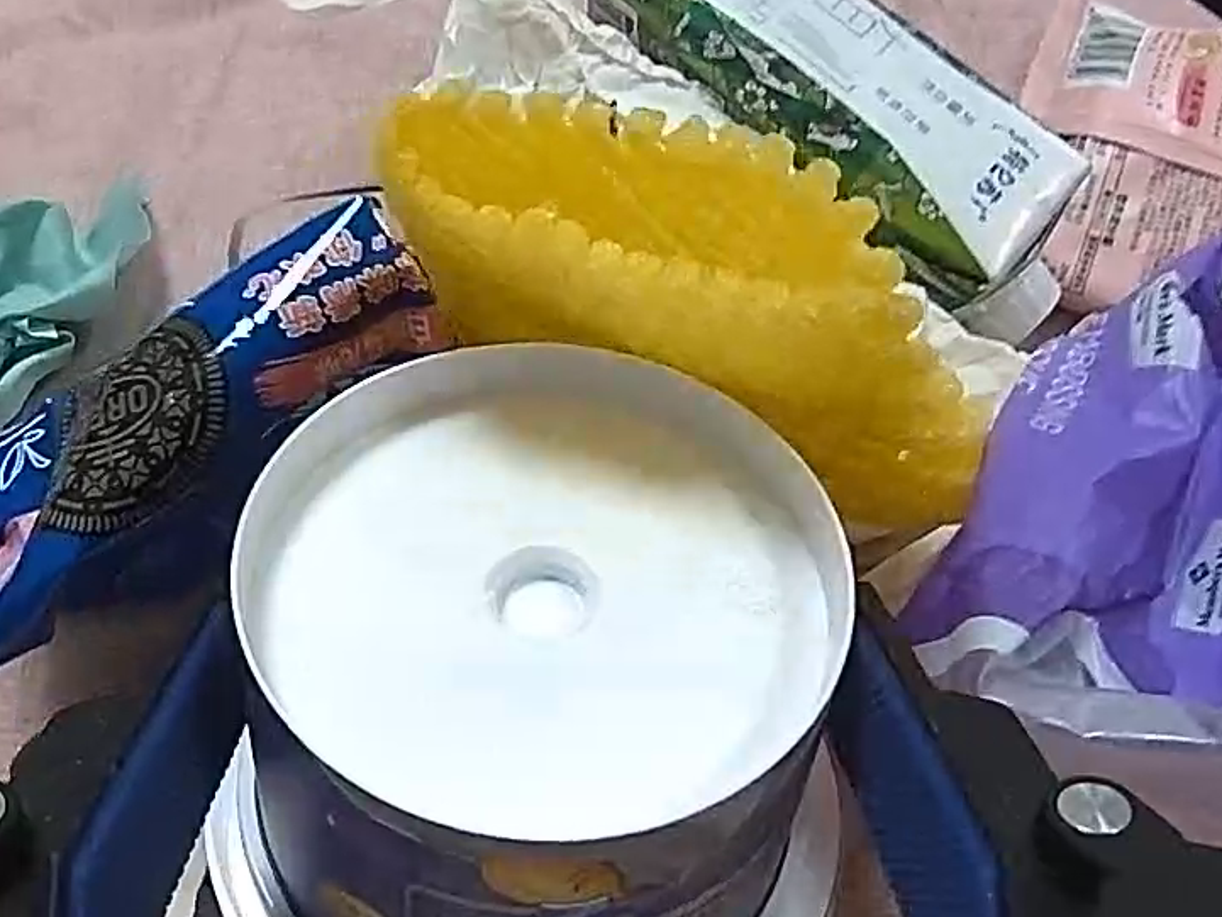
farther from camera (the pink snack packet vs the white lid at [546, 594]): the pink snack packet
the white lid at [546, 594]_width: 62 millimeters
